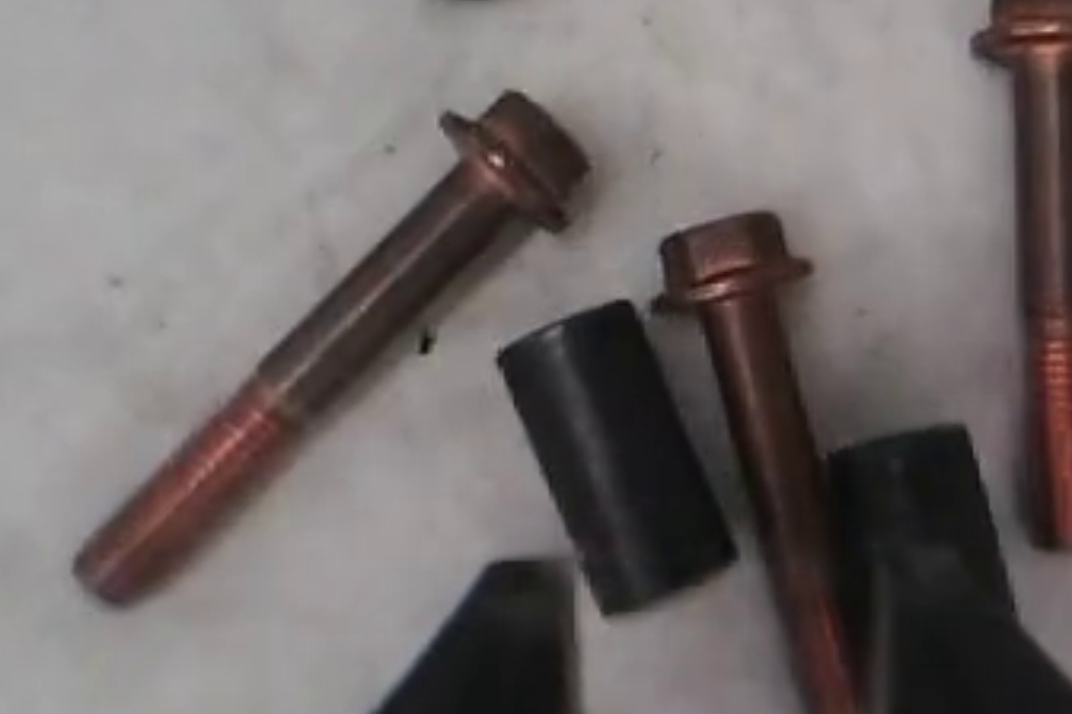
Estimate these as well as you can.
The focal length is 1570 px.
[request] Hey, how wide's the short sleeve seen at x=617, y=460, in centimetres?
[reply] 1.8 cm
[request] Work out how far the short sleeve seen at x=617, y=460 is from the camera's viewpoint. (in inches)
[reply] 7.2 in
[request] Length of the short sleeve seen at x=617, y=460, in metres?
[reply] 0.035 m
